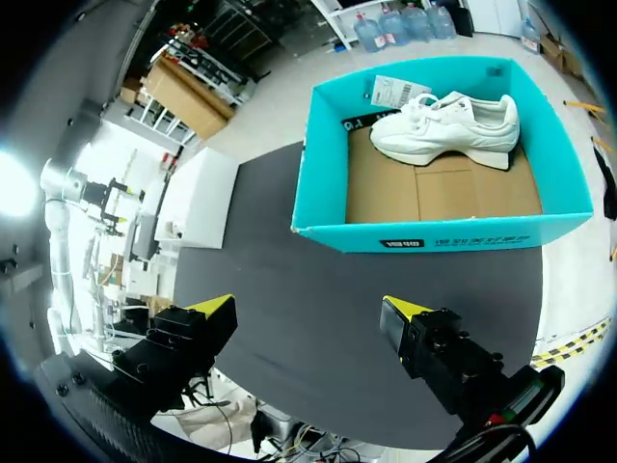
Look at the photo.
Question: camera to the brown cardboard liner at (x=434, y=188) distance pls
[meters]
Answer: 0.303 m

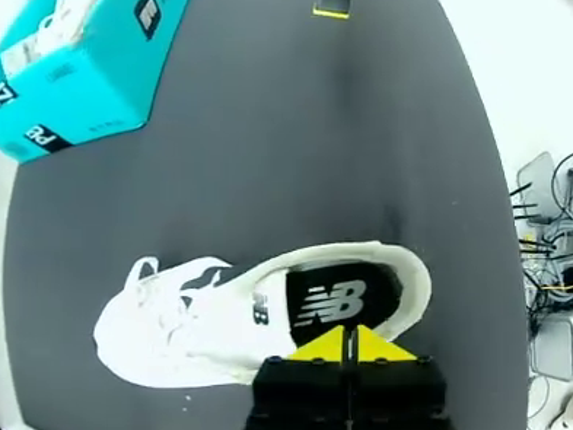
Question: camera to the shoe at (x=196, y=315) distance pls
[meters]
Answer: 0.196 m

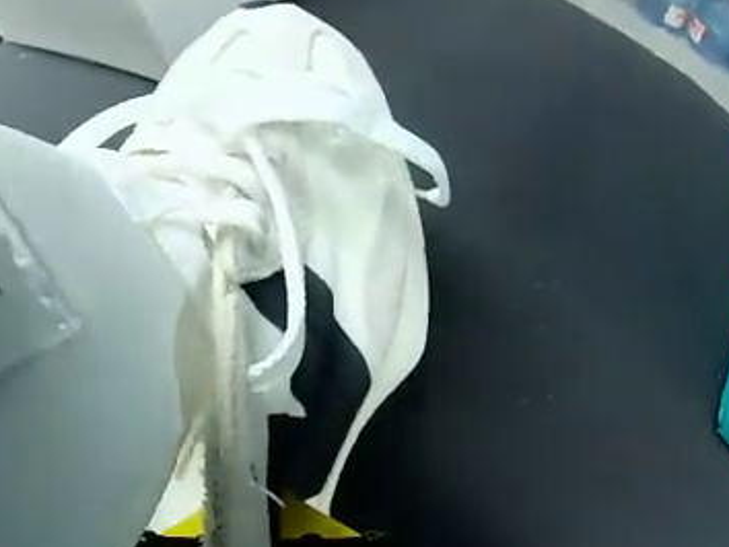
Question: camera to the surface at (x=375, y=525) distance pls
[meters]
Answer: 0.169 m

